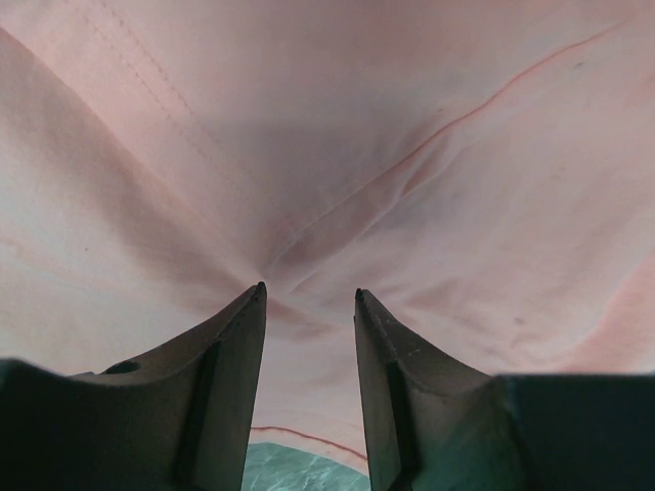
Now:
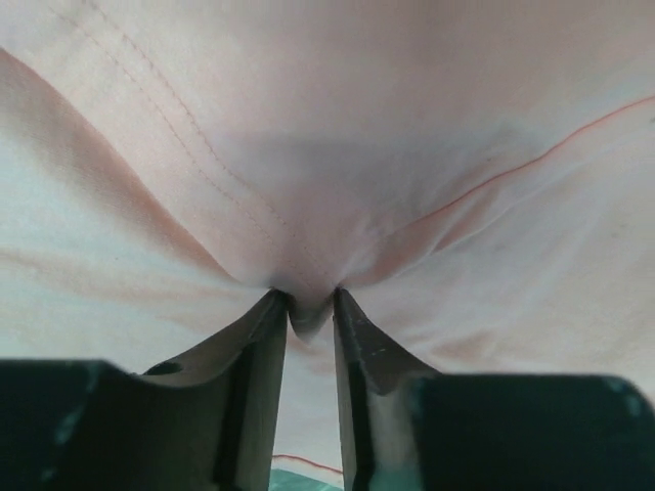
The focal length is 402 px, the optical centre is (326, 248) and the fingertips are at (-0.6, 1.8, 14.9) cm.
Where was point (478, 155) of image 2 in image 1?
[430, 105]
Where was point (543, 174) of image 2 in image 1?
[489, 120]
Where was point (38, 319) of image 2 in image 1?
[21, 302]
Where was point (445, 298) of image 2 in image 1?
[413, 248]
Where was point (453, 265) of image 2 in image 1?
[418, 215]
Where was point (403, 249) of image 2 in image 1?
[372, 200]
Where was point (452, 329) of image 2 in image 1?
[422, 279]
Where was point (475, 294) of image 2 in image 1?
[439, 242]
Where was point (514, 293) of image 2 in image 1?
[474, 238]
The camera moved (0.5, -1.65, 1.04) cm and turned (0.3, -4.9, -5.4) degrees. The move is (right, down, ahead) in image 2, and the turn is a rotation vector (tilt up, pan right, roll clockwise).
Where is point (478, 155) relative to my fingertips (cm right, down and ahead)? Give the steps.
In image 1: (430, 105)
Lens distortion: small
Without the rotation = (430, 105) rotated by (-0.3, 4.9, 5.4) degrees = (481, 116)
Shift in y = 116 - 155 = -39 px
Pixels from centre = 116 - 248 = -132 px
Depth = (focal length * move down - pixels from centre * move ahead) / shift = (402 * (-1.65) - (-132) * 1.04) / (-39) = (-663.3 - (-137.28)) / (-39) = -526.02 / (-39) = 13.5 cm
Right of the camera = (x - centre x) * depth / focal length = (478 - 326) * 13.5 / 402 = 5.1 cm
Down from the camera = (y - centre y) * depth / focal length = (155 - 248) * 13.5 / 402 = -3.1 cm
Offset = (right, down, depth) - fingertips = (5.1, -3.1, 13.5) - (-0.6, 1.8, 14.9) = (5.7, -4.9, -1.4) cm
Between the fingers? no
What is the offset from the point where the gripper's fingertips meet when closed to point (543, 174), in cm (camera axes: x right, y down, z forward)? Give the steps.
In image 1: (489, 120)
Lens distortion: small
Without the rotation = (489, 120) rotated by (-0.3, 4.9, 5.4) degrees = (542, 135)
Shift in y = 135 - 174 = -39 px
Pixels from centre = 135 - 248 = -113 px
Depth = (focal length * move down - pixels from centre * move ahead) / shift = (402 * (-1.65) - (-113) * 1.04) / (-39) = (-663.3 - (-117.52)) / (-39) = -545.78 / (-39) = 14.0 cm
Right of the camera = (x - centre x) * depth / focal length = (543 - 326) * 14.0 / 402 = 7.6 cm
Down from the camera = (y - centre y) * depth / focal length = (174 - 248) * 14.0 / 402 = -2.6 cm
Offset = (right, down, depth) - fingertips = (7.6, -2.6, 14.0) - (-0.6, 1.8, 14.9) = (8.2, -4.4, -0.9) cm
Between the fingers? no
